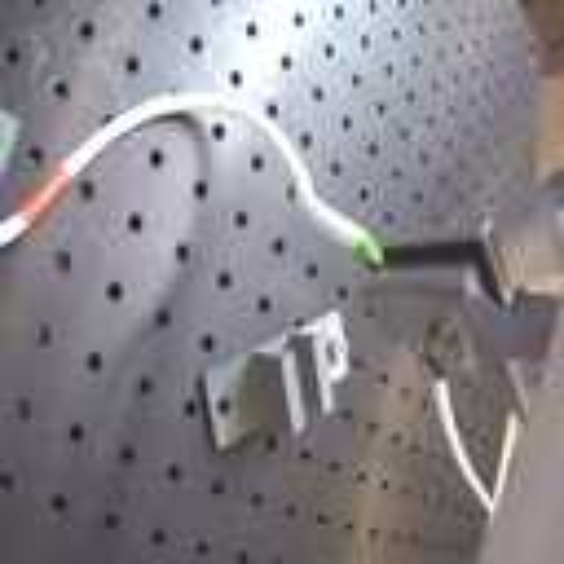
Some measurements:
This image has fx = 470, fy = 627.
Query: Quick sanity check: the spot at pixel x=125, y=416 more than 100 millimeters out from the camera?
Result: Yes
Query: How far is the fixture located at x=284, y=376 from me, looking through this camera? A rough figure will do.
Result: 214 millimeters
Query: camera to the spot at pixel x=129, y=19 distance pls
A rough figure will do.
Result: 195 millimeters
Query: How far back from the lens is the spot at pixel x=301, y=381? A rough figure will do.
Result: 241 millimeters
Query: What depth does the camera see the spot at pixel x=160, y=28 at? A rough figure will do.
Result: 204 millimeters
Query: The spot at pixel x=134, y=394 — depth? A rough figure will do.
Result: 200 millimeters
